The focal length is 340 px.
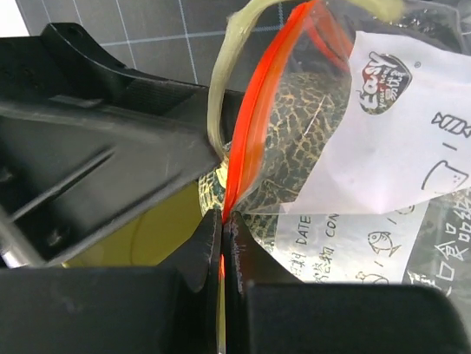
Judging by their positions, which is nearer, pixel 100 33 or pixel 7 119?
pixel 7 119

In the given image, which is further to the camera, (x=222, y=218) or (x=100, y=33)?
(x=100, y=33)

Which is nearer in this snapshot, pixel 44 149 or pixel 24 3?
pixel 44 149

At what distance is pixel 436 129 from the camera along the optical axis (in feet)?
0.457

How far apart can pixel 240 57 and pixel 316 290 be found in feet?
0.831

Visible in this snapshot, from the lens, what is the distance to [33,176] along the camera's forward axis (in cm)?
12.0

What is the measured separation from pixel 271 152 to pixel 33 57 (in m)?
0.127

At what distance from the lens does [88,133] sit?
0.344 ft

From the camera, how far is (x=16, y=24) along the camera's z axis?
22.88 inches

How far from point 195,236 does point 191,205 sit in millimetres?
197

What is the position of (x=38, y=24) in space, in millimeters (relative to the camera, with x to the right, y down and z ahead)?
(-307, -239, 519)

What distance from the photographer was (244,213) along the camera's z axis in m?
0.139

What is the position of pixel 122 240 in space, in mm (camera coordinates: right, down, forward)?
(-84, 47, 250)

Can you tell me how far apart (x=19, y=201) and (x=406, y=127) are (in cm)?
15.5

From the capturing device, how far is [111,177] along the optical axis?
4.33 inches

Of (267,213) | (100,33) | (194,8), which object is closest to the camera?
(267,213)

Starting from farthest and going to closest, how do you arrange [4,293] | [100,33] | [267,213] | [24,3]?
[24,3] > [100,33] > [267,213] > [4,293]

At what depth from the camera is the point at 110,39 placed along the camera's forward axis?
388 millimetres

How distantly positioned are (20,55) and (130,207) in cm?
10.7

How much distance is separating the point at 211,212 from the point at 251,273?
58mm

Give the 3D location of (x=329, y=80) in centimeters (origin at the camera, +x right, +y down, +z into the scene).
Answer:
(4.1, -4.2, 14.9)

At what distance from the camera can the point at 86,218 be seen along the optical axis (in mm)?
121

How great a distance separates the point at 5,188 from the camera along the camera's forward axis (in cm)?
12.2
